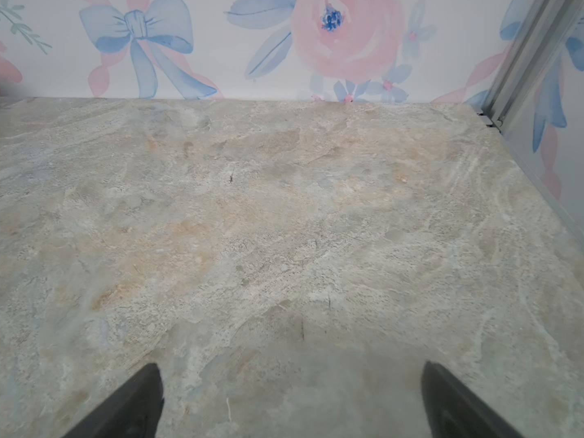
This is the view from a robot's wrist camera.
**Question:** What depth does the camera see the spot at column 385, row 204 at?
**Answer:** 10.2 in

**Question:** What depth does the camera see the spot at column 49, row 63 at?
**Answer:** 15.4 in

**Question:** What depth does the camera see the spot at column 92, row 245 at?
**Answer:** 9.0 in

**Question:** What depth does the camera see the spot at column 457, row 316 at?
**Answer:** 7.5 in

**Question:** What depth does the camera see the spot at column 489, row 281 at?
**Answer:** 8.2 in

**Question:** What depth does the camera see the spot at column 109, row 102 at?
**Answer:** 15.0 in

